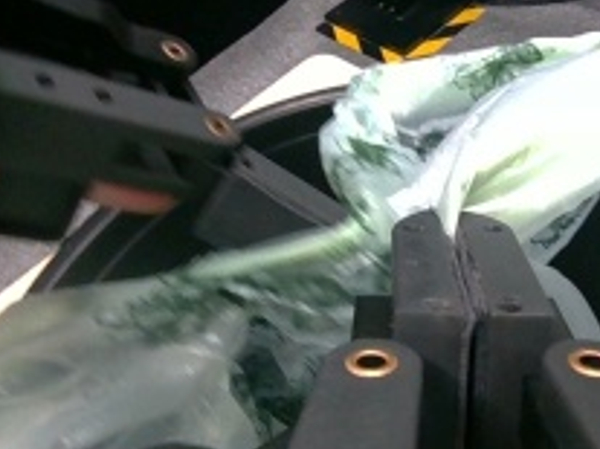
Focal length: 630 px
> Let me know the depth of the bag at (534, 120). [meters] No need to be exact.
0.14 metres.
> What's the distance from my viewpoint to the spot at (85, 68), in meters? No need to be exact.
0.14 metres.
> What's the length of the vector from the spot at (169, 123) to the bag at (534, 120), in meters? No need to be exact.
0.08 metres.
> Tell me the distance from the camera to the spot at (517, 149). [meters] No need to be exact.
0.13 metres.
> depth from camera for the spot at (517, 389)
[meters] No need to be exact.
0.08 metres.
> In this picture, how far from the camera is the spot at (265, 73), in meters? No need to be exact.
1.70 metres.
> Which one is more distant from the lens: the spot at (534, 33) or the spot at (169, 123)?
The spot at (534, 33).
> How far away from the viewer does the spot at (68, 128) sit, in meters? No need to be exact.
0.12 metres.
